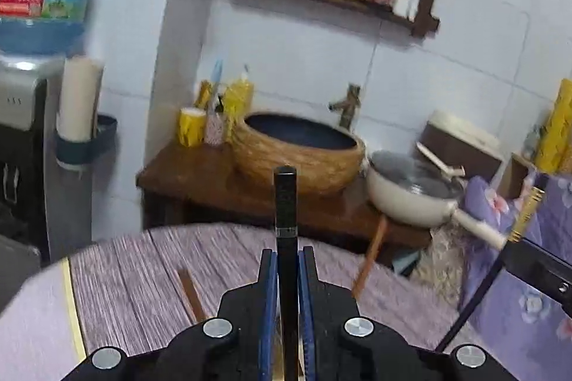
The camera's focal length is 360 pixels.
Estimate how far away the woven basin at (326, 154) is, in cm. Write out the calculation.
Physical size: about 34.5 cm
Edges: (231, 141), (359, 166)
Size in pixels = sqrt((359 - 231)^2 + (166 - 141)^2) = 130 px
Depth = focal length * physical size / size in pixels = 360 * 34.5 / 130 = 95.5 cm
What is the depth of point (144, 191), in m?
0.95
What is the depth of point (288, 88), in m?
1.24
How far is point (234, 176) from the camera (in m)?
0.99
